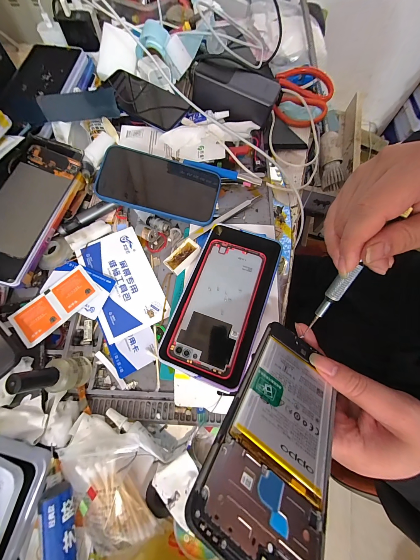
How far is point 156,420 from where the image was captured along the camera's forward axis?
237 mm

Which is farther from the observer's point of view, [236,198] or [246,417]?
[236,198]

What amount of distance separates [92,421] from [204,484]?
0.168m

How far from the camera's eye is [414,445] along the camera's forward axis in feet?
0.499

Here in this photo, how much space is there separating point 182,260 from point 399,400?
245 mm

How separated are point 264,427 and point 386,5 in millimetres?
1115

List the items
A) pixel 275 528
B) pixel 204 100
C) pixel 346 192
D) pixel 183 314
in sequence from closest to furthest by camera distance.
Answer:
pixel 275 528
pixel 346 192
pixel 183 314
pixel 204 100

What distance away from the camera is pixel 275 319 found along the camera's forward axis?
266 mm

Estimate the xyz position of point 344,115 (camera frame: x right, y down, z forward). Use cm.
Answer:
(38.3, -47.0, 62.8)

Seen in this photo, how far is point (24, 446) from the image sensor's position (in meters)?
0.213

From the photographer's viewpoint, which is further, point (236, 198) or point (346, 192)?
point (236, 198)

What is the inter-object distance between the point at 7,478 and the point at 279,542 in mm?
213

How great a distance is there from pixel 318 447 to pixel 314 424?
0.042 ft

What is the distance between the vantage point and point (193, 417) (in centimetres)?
23.8

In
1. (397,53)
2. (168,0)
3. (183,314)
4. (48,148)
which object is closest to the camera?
(183,314)

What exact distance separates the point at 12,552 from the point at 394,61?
1.341 meters

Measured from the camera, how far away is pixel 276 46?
423mm

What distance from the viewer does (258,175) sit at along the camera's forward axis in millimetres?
340

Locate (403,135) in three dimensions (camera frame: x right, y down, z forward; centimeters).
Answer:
(71.0, -52.9, 80.6)

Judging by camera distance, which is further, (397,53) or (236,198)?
(397,53)

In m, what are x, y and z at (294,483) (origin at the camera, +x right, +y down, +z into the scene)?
(0.049, 0.117, 0.127)

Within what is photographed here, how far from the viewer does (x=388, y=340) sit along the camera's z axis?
0.953ft

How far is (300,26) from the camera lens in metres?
0.425
